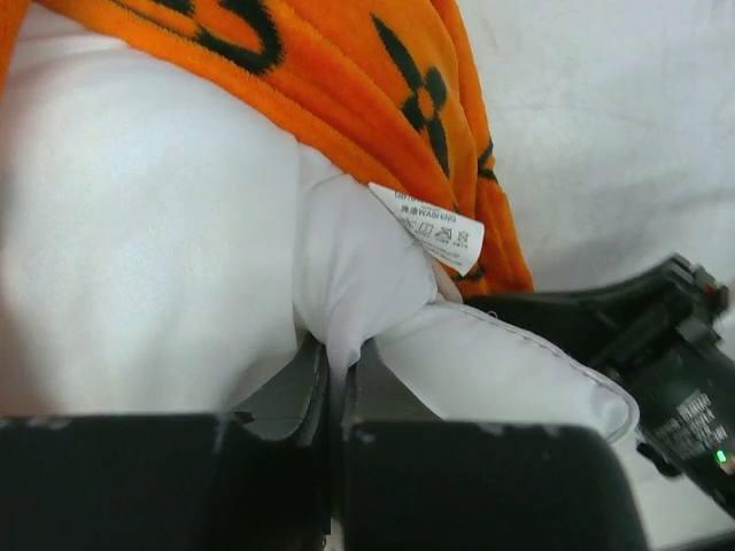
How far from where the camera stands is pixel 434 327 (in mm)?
139

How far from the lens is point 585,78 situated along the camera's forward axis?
31.1cm

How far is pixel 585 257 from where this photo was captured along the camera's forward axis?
339 mm

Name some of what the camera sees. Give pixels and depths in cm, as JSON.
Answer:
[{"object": "tag", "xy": [427, 226], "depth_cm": 13.7}, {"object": "white pillow", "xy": [138, 230], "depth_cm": 10.9}]

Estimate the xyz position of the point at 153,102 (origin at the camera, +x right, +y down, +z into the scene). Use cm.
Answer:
(-5.3, -4.4, 11.2)

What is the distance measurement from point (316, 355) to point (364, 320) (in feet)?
0.055

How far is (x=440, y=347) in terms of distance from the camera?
0.137 metres

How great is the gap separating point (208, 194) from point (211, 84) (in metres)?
0.031

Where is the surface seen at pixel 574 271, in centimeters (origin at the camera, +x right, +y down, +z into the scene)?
(15.9, -0.7, 34.1)

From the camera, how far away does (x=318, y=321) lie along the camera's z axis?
11.9 centimetres

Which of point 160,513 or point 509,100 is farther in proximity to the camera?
point 509,100

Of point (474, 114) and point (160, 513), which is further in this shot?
point (474, 114)

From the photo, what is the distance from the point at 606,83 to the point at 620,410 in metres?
0.261

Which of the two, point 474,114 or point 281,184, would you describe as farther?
point 474,114

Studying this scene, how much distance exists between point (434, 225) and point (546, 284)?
234mm

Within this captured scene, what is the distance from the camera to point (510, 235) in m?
0.285

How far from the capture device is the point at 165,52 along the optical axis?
11.5cm

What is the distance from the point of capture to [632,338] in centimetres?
20.8
